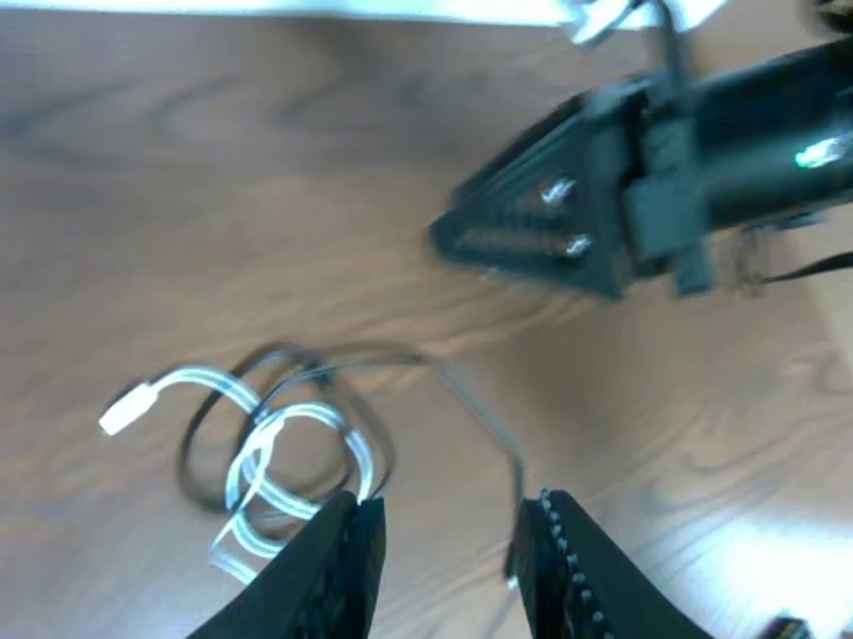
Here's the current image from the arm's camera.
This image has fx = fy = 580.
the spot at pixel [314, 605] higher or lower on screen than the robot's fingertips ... Lower
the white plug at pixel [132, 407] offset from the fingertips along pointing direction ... 241 mm
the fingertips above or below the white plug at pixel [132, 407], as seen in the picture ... Below
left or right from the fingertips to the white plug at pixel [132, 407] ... Left
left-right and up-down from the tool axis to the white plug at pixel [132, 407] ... Left by 210 mm and down by 144 mm
